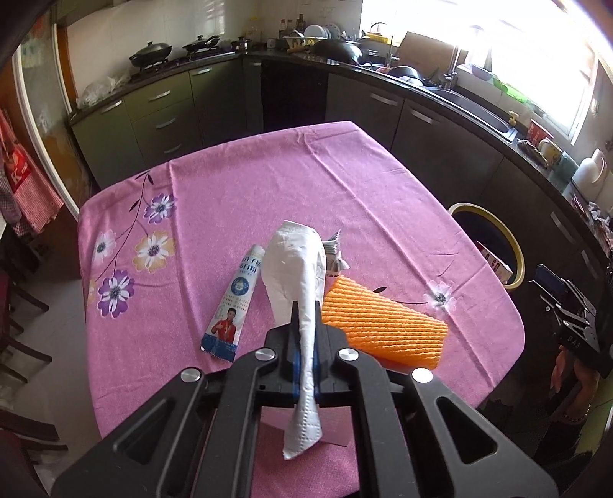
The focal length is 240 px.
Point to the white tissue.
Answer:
[297,264]

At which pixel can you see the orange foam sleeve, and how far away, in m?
(383, 326), 0.212 m

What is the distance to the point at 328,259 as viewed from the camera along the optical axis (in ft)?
0.830

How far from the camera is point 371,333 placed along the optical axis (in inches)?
8.16

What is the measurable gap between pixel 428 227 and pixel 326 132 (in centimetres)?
28.9

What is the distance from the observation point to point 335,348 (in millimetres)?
83

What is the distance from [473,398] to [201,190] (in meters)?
0.491

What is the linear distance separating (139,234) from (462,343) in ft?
1.565

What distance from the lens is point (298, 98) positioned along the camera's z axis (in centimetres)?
109.5

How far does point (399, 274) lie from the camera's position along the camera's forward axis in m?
0.281

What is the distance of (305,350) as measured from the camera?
85 millimetres

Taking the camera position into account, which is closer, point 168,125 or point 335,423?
point 335,423

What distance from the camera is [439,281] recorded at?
0.907ft

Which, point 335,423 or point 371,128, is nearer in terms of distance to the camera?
point 335,423

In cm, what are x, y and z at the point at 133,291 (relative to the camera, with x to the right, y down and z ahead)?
(-22.2, 5.3, 24.6)

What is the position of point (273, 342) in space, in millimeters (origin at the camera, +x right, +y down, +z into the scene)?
(-12, 37, 89)

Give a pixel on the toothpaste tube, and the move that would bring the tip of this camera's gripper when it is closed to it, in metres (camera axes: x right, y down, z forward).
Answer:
[233, 303], offset (-0.070, 0.018, 0.095)

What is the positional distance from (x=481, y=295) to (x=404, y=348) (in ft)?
0.570

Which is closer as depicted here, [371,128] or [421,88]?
[421,88]

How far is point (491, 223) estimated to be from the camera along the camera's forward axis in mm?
446

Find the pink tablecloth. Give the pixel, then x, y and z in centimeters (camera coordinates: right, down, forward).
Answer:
[268,184], at (-5.8, -10.8, 37.0)
